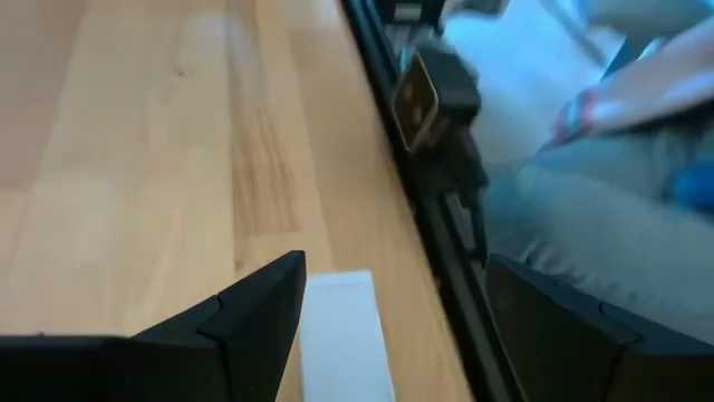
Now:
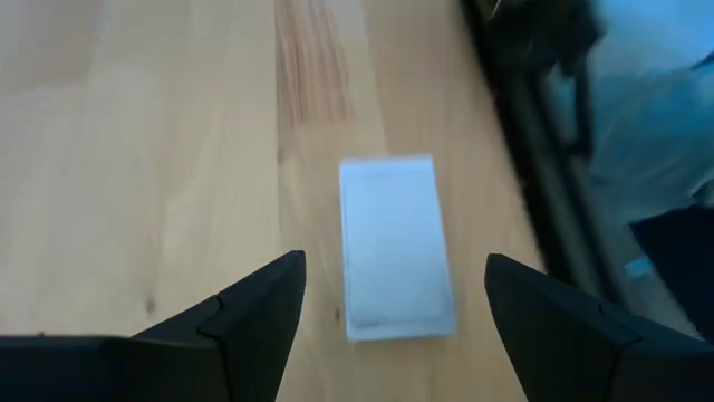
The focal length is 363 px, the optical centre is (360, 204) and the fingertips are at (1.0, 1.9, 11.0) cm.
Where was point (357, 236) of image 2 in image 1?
[314, 347]
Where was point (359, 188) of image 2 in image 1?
[314, 303]
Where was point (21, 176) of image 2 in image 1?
out of view
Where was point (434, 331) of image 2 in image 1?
out of view
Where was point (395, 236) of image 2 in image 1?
[346, 346]
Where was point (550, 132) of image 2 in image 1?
[456, 241]
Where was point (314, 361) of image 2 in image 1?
out of view
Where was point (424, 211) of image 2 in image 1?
[368, 323]
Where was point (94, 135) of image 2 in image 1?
[43, 244]
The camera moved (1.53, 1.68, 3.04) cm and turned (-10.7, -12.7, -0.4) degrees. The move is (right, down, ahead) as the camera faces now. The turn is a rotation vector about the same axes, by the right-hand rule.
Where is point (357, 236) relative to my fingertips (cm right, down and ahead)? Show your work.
In image 1: (314, 347)
Lens distortion: small
With the camera's turn undone = (314, 347) rotated by (10.7, 12.7, 0.4) degrees = (395, 273)
Shift in x = 395 − 357 = 38 px
Pixels from centre = 395 − 360 = 35 px
Depth = (focal length × move right − pixels from centre × move ahead) / shift = (363 × 1.53 − 35 × 3.04) / 38 = (555.39 − 106.4) / 38 = 448.99 / 38 = 11.8 cm
Right of the camera = (x − centre x) × depth / focal length = (357 − 360) × 11.8 / 363 = -0.1 cm
Down from the camera = (y − centre y) × depth / focal length = (236 − 204) × 11.8 / 363 = 1.0 cm
Offset = (right, down, depth) − fingertips = (-0.1, 1.0, 11.8) − (1.0, 1.9, 11.0) = (-1.1, -0.9, 0.8) cm
Is that point where the fingertips would close? maybe
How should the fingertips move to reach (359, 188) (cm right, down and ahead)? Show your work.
In image 1: (314, 303)
Lens distortion: small
With the camera's turn undone = (314, 303) rotated by (10.7, 12.7, 0.4) degrees = (395, 232)
Shift in y = 232 − 188 = 44 px
Pixels from centre = 232 − 204 = 28 px
Depth = (focal length × move down − pixels from centre × move ahead) / shift = (363 × 1.68 − 28 × 3.04) / 44 = (609.84 − 85.12) / 44 = 524.72 / 44 = 11.9 cm
Right of the camera = (x − centre x) × depth / focal length = (359 − 360) × 11.9 / 363 = 0.0 cm
Down from the camera = (y − centre y) × depth / focal length = (188 − 204) × 11.9 / 363 = -0.5 cm
Offset = (right, down, depth) − fingertips = (0.0, -0.5, 11.9) − (1.0, 1.9, 11.0) = (-1.0, -2.4, 0.9) cm
Is that point where the fingertips would close? no
